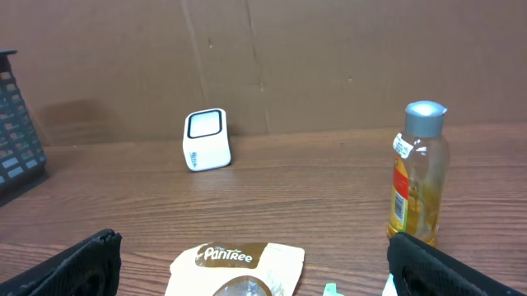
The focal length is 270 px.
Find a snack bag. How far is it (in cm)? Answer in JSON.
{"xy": [218, 270], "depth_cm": 27.0}
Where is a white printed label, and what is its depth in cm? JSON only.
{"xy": [403, 147], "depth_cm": 25.0}
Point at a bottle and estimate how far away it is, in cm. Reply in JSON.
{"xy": [420, 142], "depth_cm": 24.1}
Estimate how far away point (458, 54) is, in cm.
49.5
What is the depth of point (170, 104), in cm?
68.6
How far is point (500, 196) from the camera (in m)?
0.35
